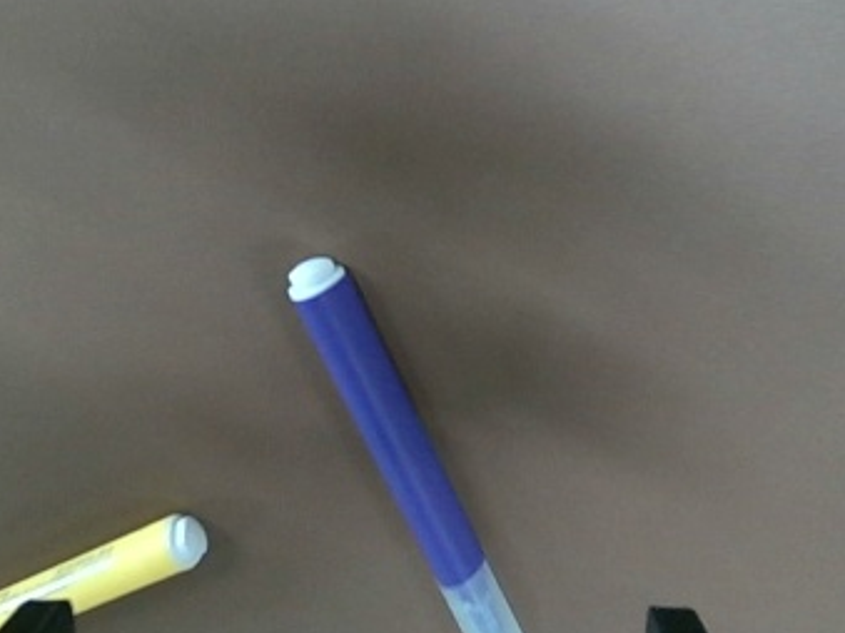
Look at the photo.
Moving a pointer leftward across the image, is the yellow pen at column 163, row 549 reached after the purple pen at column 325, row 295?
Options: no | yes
yes

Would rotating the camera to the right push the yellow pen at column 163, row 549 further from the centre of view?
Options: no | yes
yes

